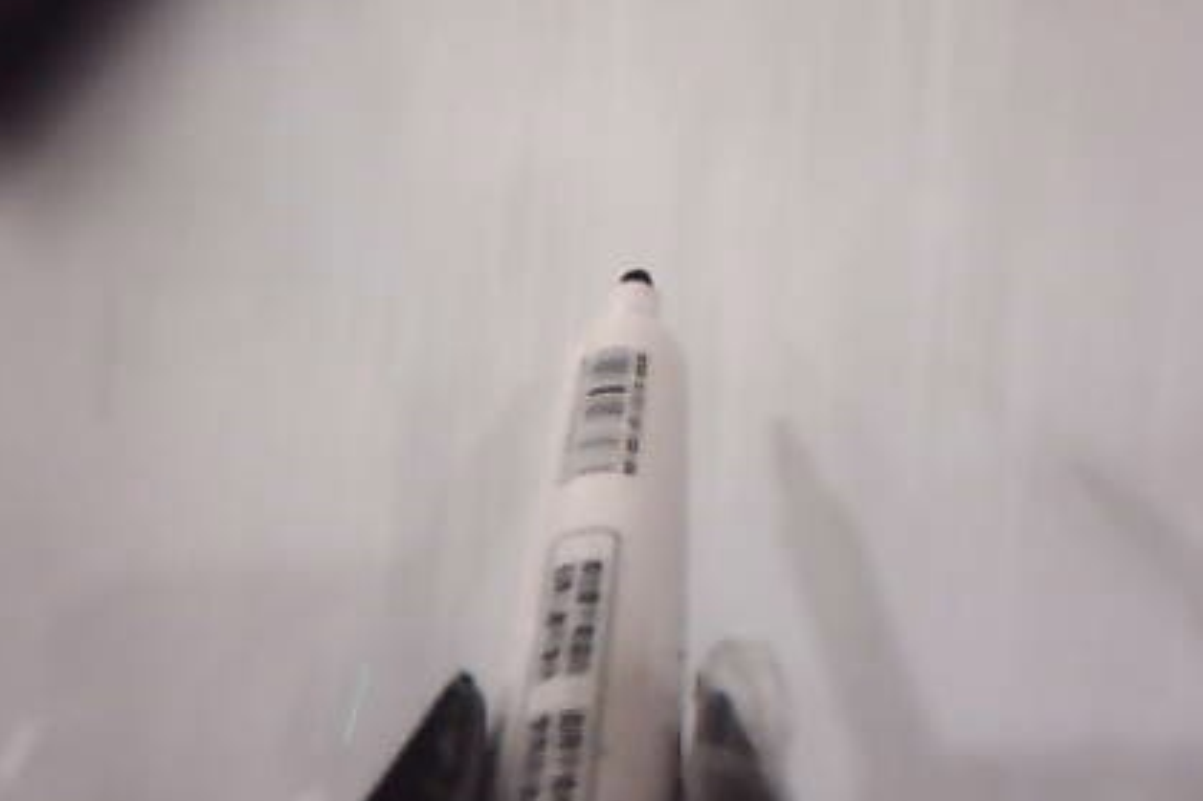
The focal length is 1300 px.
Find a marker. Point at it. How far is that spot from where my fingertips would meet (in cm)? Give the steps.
Where the fingertips would meet: pixel (571, 730), depth: about 9.6 cm
Marker: pixel (584, 788), depth: about 8.7 cm
Ahead = object depth - fingertip depth = 8.7 - 9.6 = -0.9 cm
Right of the fingertips: about 0.2 cm
Down from the fingertips: about 0.0 cm
Distance = sqrt(ahead^2 + right^2 + down^2) = sqrt((-0.9)^2 + 0.2^2 + 0.0^2) = 0.9 cm
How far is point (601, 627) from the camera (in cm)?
10.1
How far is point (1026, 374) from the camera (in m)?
0.23
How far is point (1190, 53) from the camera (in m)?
0.22
